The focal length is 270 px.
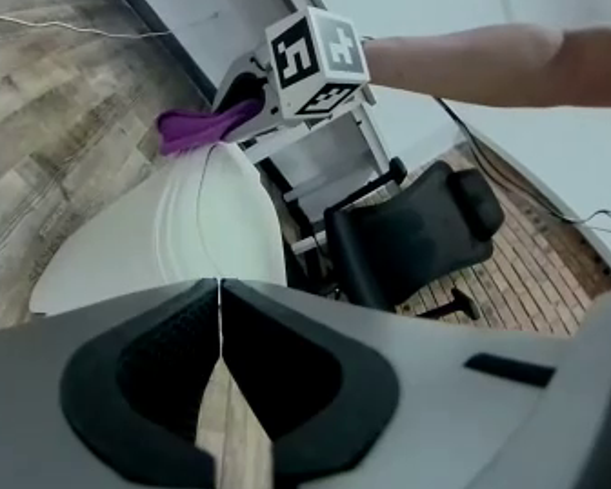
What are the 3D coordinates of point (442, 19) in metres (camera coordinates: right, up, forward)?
(0.961, 1.261, 1.341)

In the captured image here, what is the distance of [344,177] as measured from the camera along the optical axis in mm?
1995

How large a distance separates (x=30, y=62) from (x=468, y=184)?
1756mm

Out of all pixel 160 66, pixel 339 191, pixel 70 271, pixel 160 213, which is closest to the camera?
pixel 160 213

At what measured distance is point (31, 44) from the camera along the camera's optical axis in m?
0.365

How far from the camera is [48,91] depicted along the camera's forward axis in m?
0.427

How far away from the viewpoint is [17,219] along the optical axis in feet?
1.136

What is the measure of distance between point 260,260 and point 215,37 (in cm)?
148.6

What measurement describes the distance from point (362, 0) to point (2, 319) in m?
1.923

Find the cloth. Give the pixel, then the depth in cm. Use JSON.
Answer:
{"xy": [206, 124], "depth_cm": 30.1}

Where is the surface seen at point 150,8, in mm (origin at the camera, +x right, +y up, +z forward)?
(-795, 1264, 958)

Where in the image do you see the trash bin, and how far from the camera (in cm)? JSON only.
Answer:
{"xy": [179, 239], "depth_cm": 23.9}

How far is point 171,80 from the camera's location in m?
1.101

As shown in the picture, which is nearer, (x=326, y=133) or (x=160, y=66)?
(x=160, y=66)

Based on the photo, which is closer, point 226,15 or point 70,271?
point 70,271

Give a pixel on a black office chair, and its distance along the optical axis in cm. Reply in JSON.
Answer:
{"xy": [419, 226], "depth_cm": 134.9}

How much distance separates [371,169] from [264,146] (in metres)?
1.171

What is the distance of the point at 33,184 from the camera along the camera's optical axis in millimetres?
385

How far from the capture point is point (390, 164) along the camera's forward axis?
1.044 meters

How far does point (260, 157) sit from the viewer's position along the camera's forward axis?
40.30 inches
